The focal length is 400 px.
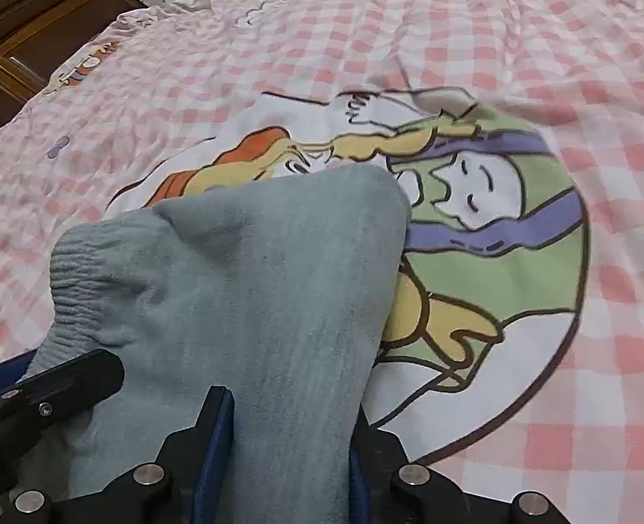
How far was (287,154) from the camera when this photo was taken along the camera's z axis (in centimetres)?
24.4

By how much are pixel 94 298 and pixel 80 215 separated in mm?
226

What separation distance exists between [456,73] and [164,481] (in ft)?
0.917

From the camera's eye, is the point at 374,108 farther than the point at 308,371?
Yes

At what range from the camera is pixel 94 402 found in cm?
12.7

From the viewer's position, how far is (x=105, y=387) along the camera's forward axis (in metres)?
0.131

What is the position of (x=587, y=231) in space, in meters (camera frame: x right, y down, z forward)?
(0.115, -0.016, 0.146)

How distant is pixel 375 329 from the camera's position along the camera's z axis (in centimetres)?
11.5

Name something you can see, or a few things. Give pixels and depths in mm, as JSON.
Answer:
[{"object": "pants", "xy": [262, 276], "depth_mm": 123}]

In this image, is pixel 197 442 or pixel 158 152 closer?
pixel 197 442

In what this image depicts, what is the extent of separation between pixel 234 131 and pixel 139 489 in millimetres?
292

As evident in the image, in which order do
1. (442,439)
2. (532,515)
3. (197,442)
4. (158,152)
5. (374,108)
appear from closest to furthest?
(532,515)
(197,442)
(442,439)
(374,108)
(158,152)

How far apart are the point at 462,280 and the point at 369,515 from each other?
102 millimetres

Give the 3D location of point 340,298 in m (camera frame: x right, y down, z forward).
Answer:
(0.005, 0.010, 0.113)

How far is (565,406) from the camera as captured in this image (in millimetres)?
110

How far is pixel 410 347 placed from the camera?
0.445 feet

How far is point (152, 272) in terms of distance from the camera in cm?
14.5

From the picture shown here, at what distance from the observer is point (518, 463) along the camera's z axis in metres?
0.103
